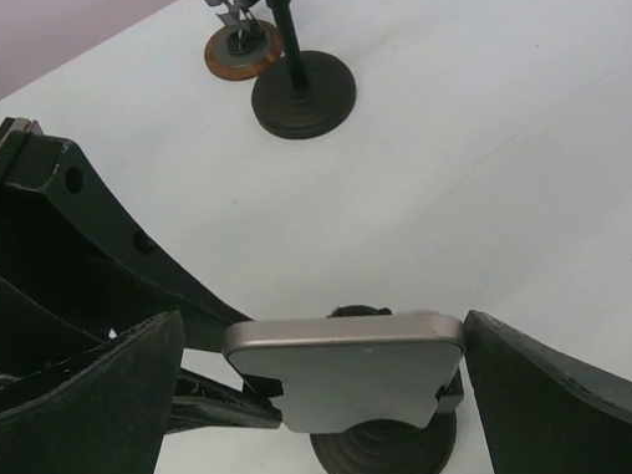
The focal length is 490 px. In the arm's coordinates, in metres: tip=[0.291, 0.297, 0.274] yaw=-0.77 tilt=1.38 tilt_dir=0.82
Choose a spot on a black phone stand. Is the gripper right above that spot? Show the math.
Black phone stand: pixel (385, 462)
Where the gripper would land: (369, 439)
Gap right in the image ≈ 0.011 m
Gap up in the image ≈ -0.016 m
Image right, in the arm's axes = (cos(yaw), sin(yaw)) = (cos(-0.77), sin(-0.77)) = (0.718, -0.696)
Image up, in the arm's axes = (-sin(yaw), cos(yaw)) = (0.696, 0.718)
Move = gap right × image right + gap up × image up = 0.011 × (0.718, -0.696) + (-0.016) × (0.696, 0.718) = (-0.003, -0.019) m
Target = tip + move = (0.291, 0.297) + (-0.003, -0.019) = (0.288, 0.278) m
Length of the move = √((-0.003)² + (-0.019)²) = 0.019 m
Lined up (within 0.02 m)? 0.019 < 0.02, so yes
